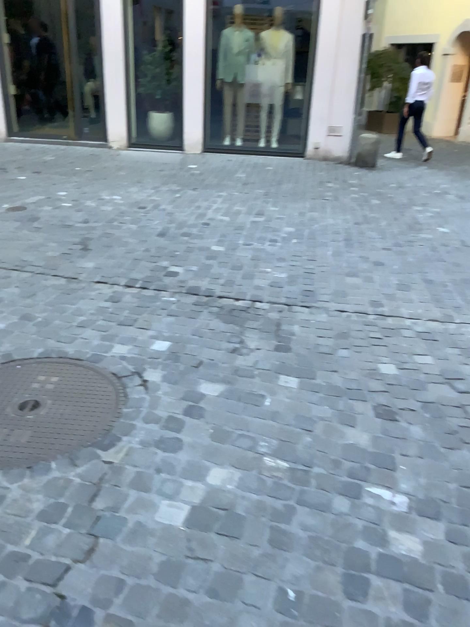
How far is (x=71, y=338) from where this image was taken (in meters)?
2.68

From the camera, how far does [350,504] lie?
172 cm

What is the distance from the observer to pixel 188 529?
1.60 m

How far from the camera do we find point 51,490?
1.71m

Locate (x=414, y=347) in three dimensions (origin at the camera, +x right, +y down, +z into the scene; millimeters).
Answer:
(954, 218, 2773)

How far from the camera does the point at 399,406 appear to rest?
226cm

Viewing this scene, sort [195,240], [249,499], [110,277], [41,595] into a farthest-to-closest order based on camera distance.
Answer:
[195,240] > [110,277] > [249,499] > [41,595]

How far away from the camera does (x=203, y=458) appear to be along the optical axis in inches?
74.8

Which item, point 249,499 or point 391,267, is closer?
point 249,499

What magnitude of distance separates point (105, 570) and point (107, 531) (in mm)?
138

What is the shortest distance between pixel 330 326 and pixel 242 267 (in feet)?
3.29

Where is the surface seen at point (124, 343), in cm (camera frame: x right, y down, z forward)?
(-55, 18, 265)

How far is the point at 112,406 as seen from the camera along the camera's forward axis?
2.16 meters

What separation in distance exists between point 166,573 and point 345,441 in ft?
2.88

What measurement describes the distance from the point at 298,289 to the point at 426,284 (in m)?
0.92

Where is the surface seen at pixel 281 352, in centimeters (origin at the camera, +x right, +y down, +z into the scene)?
(24, 23, 265)

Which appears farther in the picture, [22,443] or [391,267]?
[391,267]

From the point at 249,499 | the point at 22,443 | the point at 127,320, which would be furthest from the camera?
the point at 127,320

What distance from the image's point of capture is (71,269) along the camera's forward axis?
11.7ft

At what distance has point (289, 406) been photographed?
2.22 m

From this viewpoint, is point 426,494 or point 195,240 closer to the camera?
point 426,494

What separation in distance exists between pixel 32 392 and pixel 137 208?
2.98 metres

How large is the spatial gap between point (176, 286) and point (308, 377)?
4.13 ft
